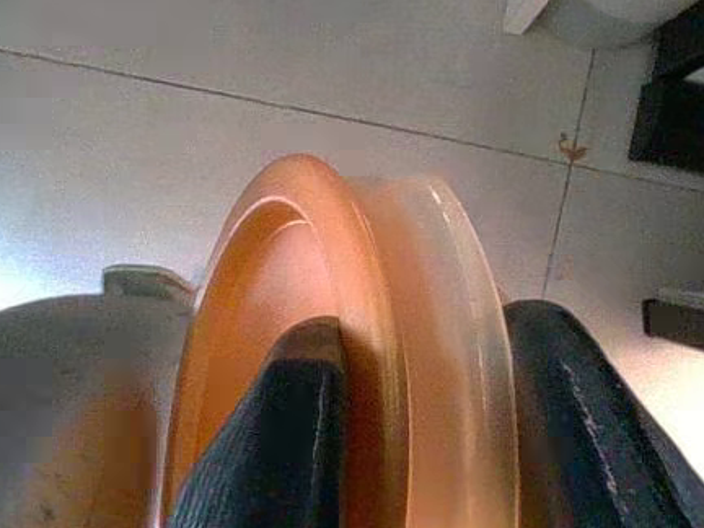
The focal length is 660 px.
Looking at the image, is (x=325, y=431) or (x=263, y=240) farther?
(x=263, y=240)

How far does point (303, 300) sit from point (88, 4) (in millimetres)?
593

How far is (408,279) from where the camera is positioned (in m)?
0.092

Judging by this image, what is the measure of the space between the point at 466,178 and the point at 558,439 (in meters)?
0.603

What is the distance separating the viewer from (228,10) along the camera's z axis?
0.625 m

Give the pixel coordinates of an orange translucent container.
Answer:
(356,416)

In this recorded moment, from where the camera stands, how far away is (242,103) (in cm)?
64.0

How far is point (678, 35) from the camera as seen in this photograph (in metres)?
0.568

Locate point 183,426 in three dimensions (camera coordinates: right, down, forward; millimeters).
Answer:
(-51, 49, 200)

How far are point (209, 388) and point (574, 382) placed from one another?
14.3 centimetres

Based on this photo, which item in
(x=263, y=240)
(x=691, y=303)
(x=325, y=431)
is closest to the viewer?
(x=325, y=431)

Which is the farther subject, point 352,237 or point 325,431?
point 352,237

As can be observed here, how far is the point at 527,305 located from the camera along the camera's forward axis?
0.089m

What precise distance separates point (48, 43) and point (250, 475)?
2.245 ft

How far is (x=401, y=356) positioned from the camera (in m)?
0.084

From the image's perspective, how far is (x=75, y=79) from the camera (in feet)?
2.123

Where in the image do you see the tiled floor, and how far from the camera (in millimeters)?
[168, 20], 636 millimeters

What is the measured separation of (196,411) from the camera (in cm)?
19.8

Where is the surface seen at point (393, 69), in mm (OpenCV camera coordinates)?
(40, -187, 636)
